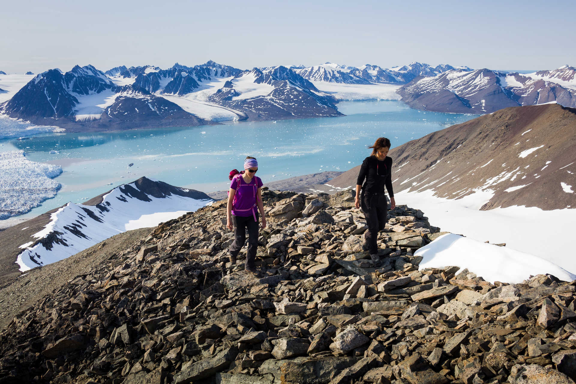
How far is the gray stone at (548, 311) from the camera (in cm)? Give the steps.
Opposite edges: (549, 298), (541, 327)
Actual span: about 35.5 cm
Span in pixels = sqrt((549 - 541)^2 + (327 - 298)^2) = 30 px
Focal length: about 350 px
Depth = focal length * actual span / span in pixels = 350 * 35.5 / 30 = 414.2 cm
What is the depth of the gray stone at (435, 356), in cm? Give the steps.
Opposite edges: (441, 348), (430, 363)
Actual span: about 22.3 cm
Span in pixels = sqrt((441 - 430)^2 + (363 - 348)^2) = 19 px
Depth = focal length * actual span / span in pixels = 350 * 22.3 / 19 = 410.8 cm
